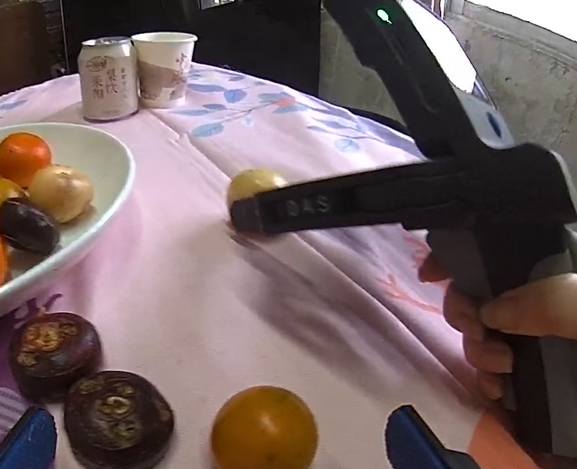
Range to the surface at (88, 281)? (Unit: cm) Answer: 19.8 centimeters
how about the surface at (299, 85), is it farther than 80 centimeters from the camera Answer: yes
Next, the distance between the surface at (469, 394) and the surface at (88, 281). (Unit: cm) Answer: 20.4 centimeters
